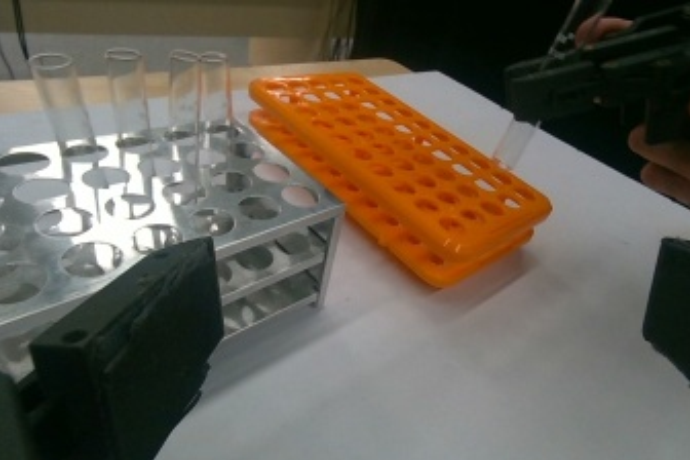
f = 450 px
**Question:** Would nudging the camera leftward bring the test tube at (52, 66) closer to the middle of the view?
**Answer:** yes

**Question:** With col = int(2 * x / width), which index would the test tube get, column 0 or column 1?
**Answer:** column 0

